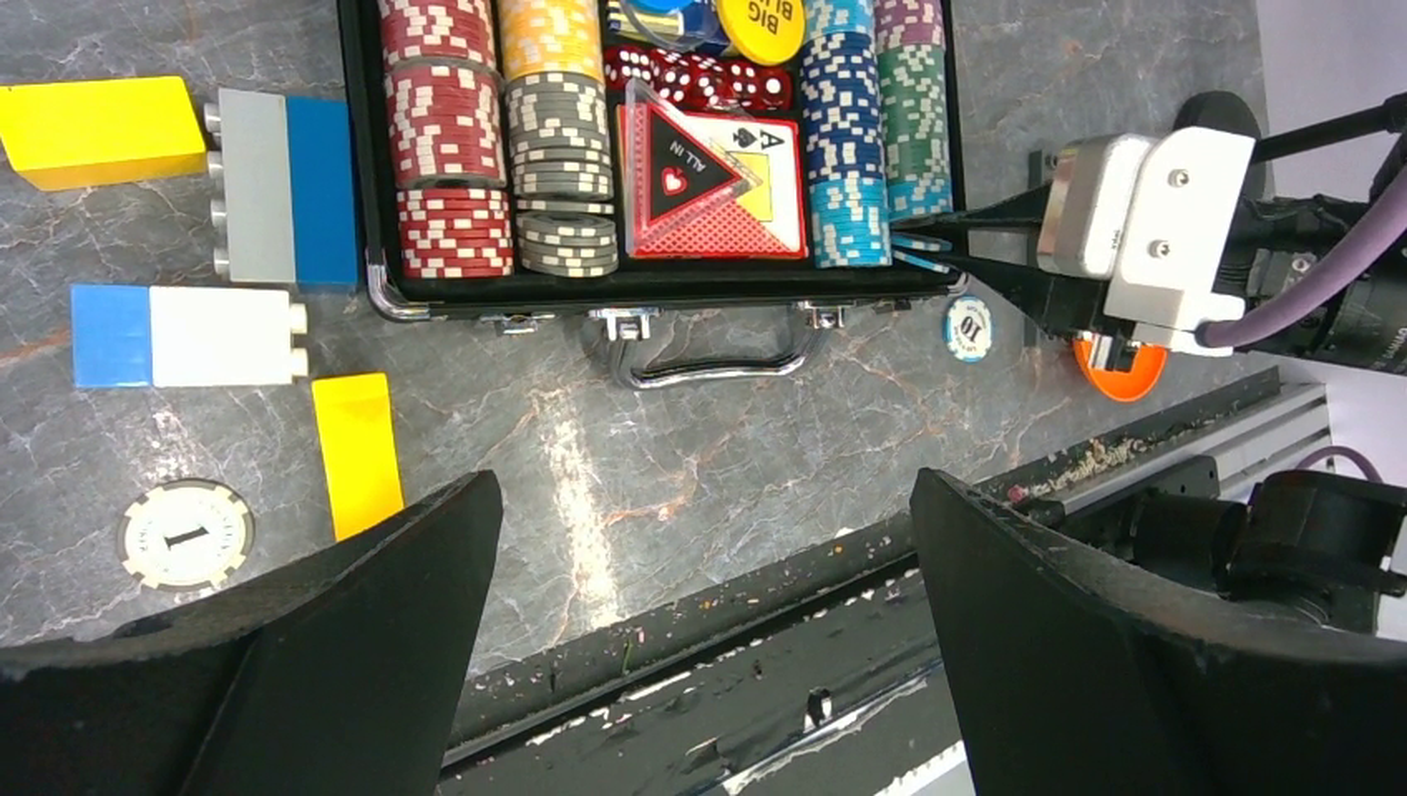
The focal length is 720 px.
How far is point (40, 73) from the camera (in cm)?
23.6
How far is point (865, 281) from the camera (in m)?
0.355
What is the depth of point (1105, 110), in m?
0.504
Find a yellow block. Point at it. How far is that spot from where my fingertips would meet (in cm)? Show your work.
Where the fingertips would meet: pixel (705, 489), depth ≈ 14.9 cm
Yellow block: pixel (100, 131), depth ≈ 22.4 cm
Forward = object depth - fingertip depth = 22.4 - 14.9 = 7.5 cm
Right of the fingertips ≈ -19.1 cm
Down from the fingertips ≈ -10.3 cm
Total distance = √(forward² + right² + down²) = √(7.5² + (-19.1)² + (-10.3)²) = 23.0 cm
